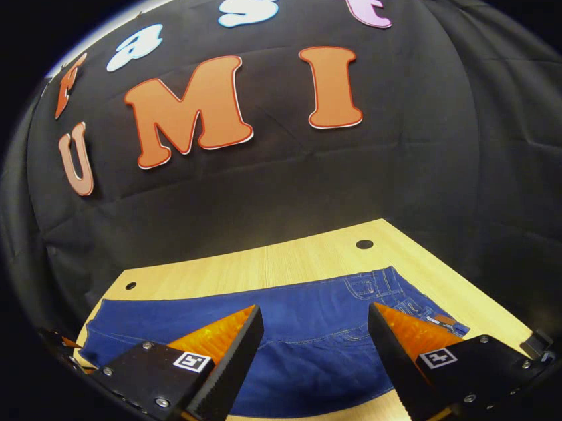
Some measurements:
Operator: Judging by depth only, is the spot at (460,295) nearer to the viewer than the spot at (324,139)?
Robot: yes
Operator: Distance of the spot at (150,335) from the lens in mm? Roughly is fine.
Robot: It's roughly 353 millimeters from the lens.
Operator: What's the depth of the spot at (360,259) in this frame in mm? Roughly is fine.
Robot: 511 millimeters from the camera.
